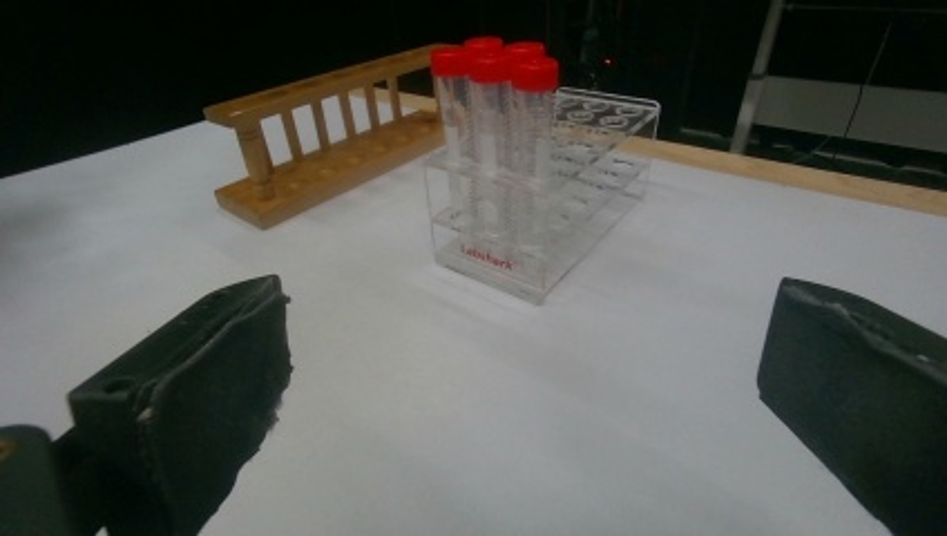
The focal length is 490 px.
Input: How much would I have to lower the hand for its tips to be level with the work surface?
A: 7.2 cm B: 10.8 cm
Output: B: 10.8 cm
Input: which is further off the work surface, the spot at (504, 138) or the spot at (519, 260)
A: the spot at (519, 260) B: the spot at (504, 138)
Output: B: the spot at (504, 138)
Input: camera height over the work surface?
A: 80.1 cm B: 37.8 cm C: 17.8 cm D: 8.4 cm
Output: C: 17.8 cm
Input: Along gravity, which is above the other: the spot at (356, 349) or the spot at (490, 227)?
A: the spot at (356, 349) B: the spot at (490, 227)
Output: B: the spot at (490, 227)
